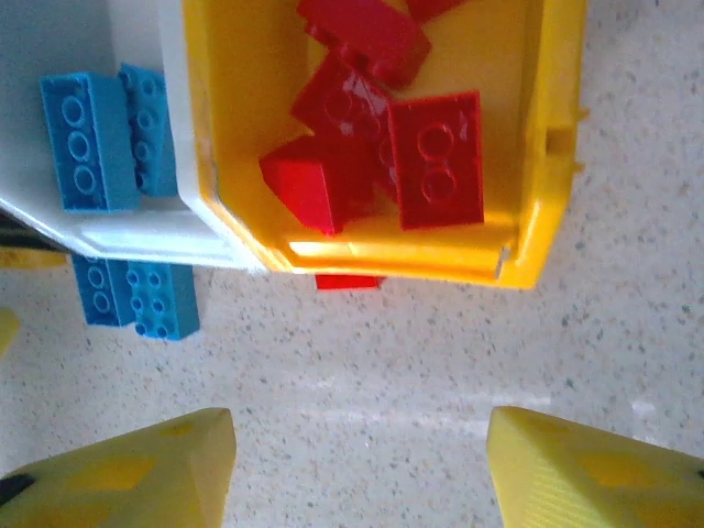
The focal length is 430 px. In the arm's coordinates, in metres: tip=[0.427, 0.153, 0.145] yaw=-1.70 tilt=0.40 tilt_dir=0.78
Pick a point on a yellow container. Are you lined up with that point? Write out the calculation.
Yellow container: pixel (512, 50)
Spot straight below the gripper: (442, 283)
Offset right in the picture ≈ 0.026 m
Offset up in the picture ≈ 0.104 m
Picture right, in the arm's axes = (cos(yaw), sin(yaw)) = (cos(-1.70), sin(-1.70)) = (-0.129, -0.992)
Picture up, in the arm's axes = (-sin(yaw), cos(yaw)) = (0.992, -0.129)
Move = offset right · picture right + offset up · picture up = 0.026 · (-0.129, -0.992) + 0.104 · (0.992, -0.129) = (0.100, -0.039) m
New position = tip + move = (0.427, 0.153) + (0.100, -0.039) = (0.527, 0.114) m
Distance to move = √(0.100² + (-0.039)²) = 0.107 m
Lined up (within 0.02 m)? 0.107 ≥ 0.02, so no
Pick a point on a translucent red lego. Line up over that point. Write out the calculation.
Translucent red lego: pixel (436, 131)
Spot straight below the gripper: (442, 283)
Offset right in the picture ≈ 0.001 m
Offset up in the picture ≈ 0.069 m
Picture right, in the arm's axes = (cos(yaw), sin(yaw)) = (cos(-1.70), sin(-1.70)) = (-0.129, -0.992)
Picture up, in the arm's axes = (-sin(yaw), cos(yaw)) = (0.992, -0.129)
Move = offset right · picture right + offset up · picture up = 0.001 · (-0.129, -0.992) + 0.069 · (0.992, -0.129) = (0.068, -0.010) m
New position = tip + move = (0.427, 0.153) + (0.068, -0.010) = (0.495, 0.143) m
Distance to move = √(0.068² + (-0.010)²) = 0.069 m
Lined up already (within 0.02 m)? 0.069 ≥ 0.02, so no
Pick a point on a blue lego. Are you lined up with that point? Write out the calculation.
Blue lego: pixel (84, 103)
Spot straight below the gripper: (442, 283)
Offset right in the picture ≈ -0.163 m
Offset up in the picture ≈ 0.088 m
Picture right, in the arm's axes = (cos(yaw), sin(yaw)) = (cos(-1.70), sin(-1.70)) = (-0.129, -0.992)
Picture up, in the arm's axes = (-sin(yaw), cos(yaw)) = (0.992, -0.129)
Move = offset right · picture right + offset up · picture up = -0.163 · (-0.129, -0.992) + 0.088 · (0.992, -0.129) = (0.108, 0.150) m
New position = tip + move = (0.427, 0.153) + (0.108, 0.150) = (0.535, 0.303) m
Distance to move = √(0.108² + 0.150²) = 0.185 m
Lined up (within 0.02 m)? 0.185 ≥ 0.02, so no
